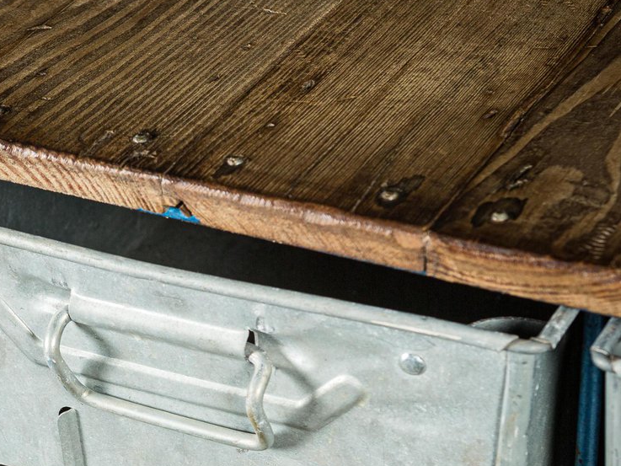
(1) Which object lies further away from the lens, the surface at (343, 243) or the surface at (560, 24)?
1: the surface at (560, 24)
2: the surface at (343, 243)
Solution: 1
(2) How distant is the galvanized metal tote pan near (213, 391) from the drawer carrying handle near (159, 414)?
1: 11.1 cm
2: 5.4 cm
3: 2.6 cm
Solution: 3
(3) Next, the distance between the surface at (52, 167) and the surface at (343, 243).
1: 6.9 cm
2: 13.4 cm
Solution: 2
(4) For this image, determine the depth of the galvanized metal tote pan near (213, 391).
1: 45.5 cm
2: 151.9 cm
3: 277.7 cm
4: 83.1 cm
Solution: 4
